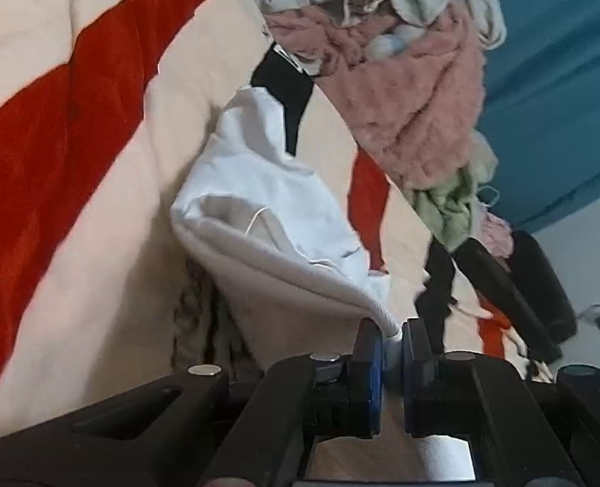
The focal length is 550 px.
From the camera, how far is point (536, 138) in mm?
1992

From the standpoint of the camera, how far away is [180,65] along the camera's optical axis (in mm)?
490

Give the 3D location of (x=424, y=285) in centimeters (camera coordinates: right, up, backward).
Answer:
(18.6, -6.4, -81.2)

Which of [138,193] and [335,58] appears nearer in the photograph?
[138,193]

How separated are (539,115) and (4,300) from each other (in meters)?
2.05

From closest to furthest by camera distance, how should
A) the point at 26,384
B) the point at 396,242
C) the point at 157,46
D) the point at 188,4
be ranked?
the point at 26,384 < the point at 157,46 < the point at 188,4 < the point at 396,242

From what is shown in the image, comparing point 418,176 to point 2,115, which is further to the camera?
point 418,176

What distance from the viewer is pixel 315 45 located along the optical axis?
128.9 centimetres

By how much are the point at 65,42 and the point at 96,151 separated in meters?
0.09

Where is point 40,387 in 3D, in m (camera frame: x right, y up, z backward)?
(-0.120, -0.067, -0.227)

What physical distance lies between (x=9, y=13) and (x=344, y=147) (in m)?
0.54

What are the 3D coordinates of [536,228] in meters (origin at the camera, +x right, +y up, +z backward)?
(1.036, 0.056, -2.276)

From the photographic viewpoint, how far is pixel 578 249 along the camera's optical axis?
208.3 centimetres

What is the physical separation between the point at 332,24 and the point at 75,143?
1.10 m

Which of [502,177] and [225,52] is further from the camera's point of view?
[502,177]

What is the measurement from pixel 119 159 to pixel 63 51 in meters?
0.09

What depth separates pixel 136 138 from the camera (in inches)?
14.51

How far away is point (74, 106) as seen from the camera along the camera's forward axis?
12.98 inches

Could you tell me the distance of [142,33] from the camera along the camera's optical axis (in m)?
0.45

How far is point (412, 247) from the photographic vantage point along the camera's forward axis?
0.82 metres

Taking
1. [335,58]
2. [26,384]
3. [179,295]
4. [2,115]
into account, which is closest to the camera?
[26,384]

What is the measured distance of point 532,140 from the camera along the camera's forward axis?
199.3 cm

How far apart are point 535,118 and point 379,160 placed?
91.8 centimetres
